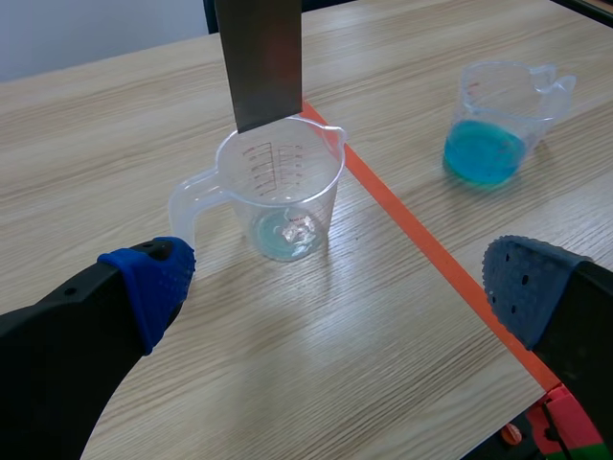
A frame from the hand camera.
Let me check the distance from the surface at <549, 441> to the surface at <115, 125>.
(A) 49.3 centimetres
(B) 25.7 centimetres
(A) 49.3 centimetres
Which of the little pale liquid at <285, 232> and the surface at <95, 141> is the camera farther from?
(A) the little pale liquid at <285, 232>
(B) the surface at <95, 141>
(B) the surface at <95, 141>
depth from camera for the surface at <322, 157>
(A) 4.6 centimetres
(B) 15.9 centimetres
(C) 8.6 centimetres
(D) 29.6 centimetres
(D) 29.6 centimetres
